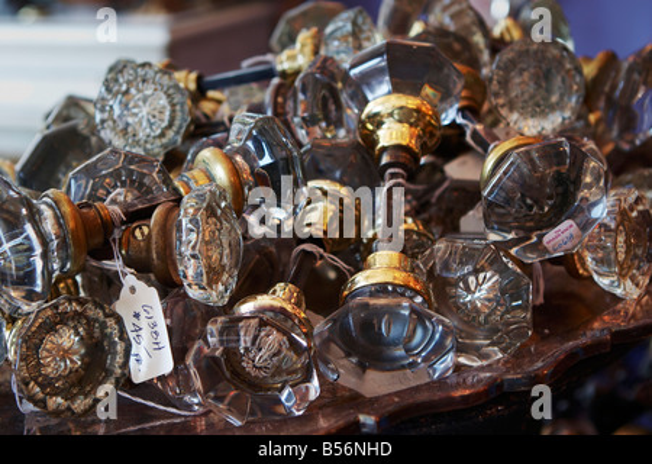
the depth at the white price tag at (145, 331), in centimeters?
49.4 cm
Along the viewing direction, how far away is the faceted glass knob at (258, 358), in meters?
0.470 m
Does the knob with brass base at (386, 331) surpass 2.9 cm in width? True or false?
true
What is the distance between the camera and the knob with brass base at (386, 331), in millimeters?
473 mm
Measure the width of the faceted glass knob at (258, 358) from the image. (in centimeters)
5.5 cm
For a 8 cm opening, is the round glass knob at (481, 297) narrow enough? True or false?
true
